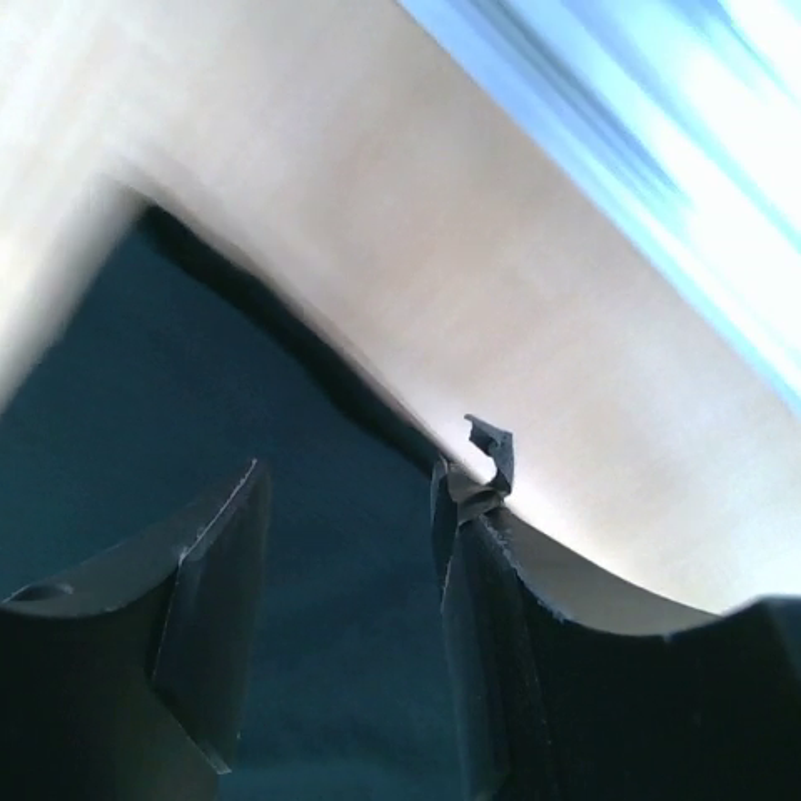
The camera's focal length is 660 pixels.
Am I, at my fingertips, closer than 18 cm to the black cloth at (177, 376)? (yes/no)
Yes.

